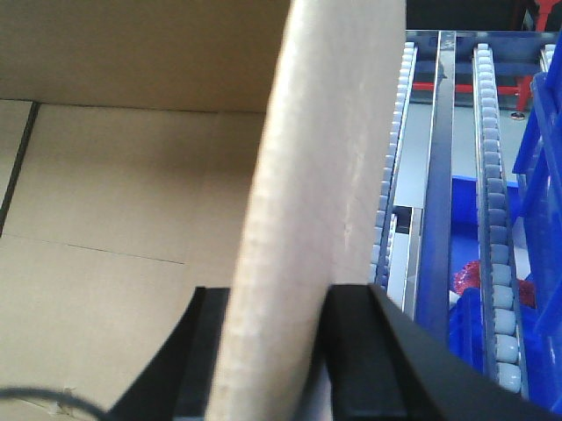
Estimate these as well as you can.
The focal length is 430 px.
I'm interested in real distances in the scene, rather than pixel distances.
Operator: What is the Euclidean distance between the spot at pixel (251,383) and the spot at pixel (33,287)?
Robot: About 0.369 metres, straight-line.
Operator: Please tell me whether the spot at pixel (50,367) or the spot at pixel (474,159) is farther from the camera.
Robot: It's the spot at pixel (474,159).
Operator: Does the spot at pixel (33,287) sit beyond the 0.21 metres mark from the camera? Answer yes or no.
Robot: Yes.
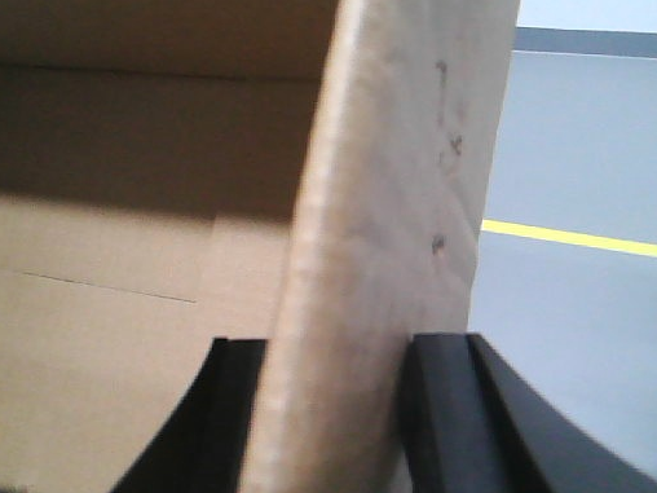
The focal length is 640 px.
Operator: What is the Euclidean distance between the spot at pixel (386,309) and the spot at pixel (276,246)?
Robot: About 0.245 metres, straight-line.
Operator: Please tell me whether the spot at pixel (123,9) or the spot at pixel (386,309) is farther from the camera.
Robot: It's the spot at pixel (123,9).
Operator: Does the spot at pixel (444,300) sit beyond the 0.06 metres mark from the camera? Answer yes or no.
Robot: Yes.
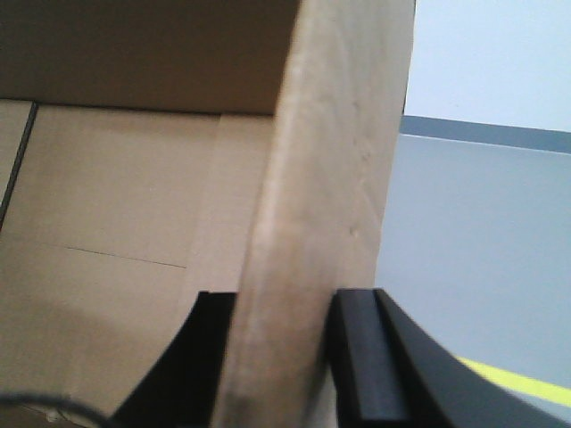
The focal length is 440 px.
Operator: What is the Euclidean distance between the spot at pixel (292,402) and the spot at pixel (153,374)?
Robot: About 0.027 metres, straight-line.
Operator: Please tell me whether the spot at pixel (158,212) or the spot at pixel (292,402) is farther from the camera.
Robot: It's the spot at pixel (158,212).
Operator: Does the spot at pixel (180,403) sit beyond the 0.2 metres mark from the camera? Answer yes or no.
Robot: No.
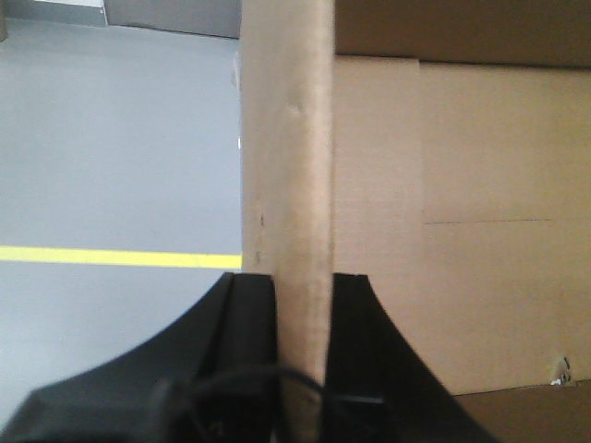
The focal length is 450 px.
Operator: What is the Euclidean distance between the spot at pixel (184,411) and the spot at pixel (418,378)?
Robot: About 0.037 metres, straight-line.
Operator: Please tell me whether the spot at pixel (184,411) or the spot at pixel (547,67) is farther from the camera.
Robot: It's the spot at pixel (547,67).
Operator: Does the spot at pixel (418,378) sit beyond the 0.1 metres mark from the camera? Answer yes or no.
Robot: No.
